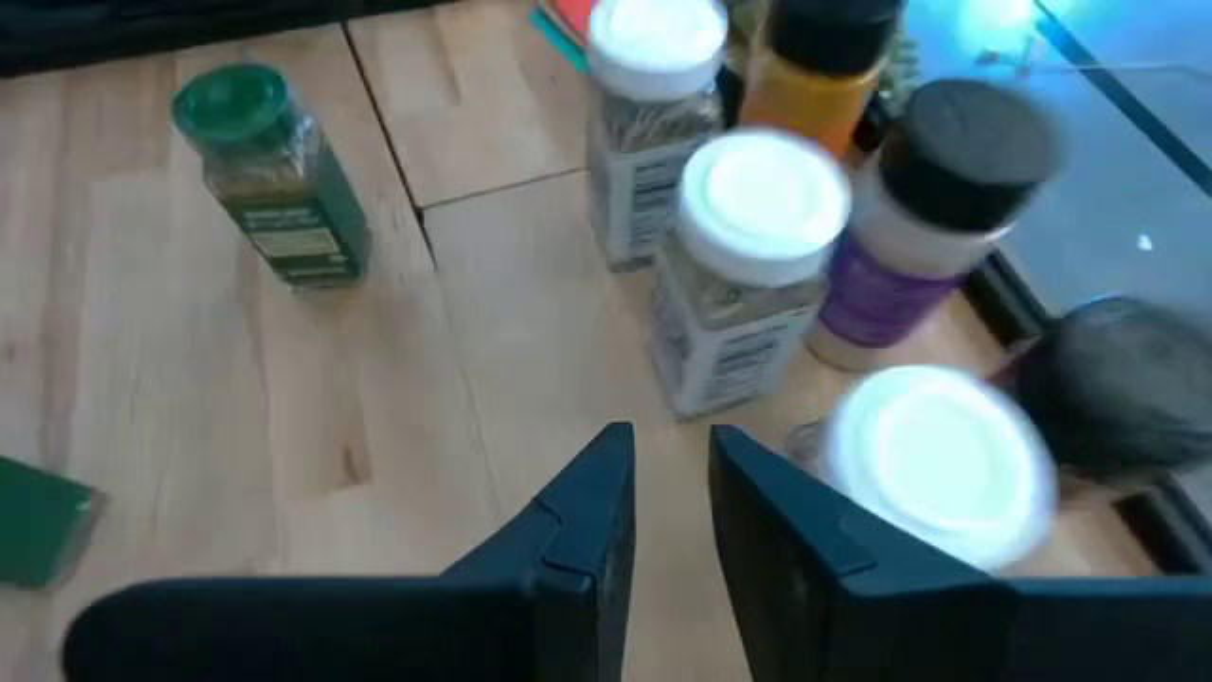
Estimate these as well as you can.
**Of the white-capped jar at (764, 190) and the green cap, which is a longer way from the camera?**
Between the green cap and the white-capped jar at (764, 190), the one that lies farther from the camera is the green cap.

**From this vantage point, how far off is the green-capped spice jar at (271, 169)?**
The picture puts the green-capped spice jar at (271, 169) at a depth of 25.0 centimeters.

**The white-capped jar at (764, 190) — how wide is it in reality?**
The span of the white-capped jar at (764, 190) from edge to edge is 5.1 centimeters.

